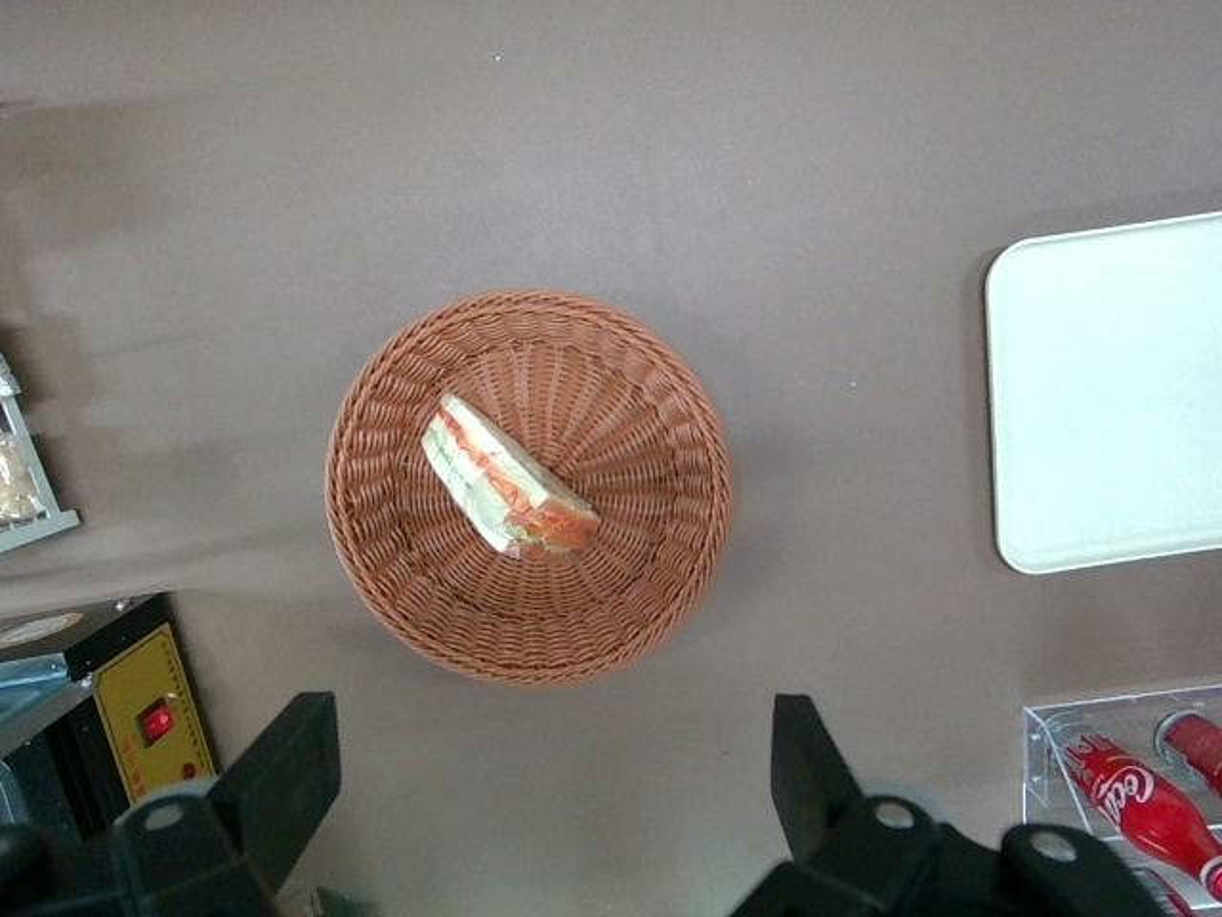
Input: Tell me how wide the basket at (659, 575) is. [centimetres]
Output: Around 29.3 cm across.
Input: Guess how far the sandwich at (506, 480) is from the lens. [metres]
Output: About 0.479 m from the camera.
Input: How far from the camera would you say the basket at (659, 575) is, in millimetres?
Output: It's roughly 577 mm from the lens.
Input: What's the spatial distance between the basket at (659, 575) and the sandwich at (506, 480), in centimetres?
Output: Close to 16.2 cm.
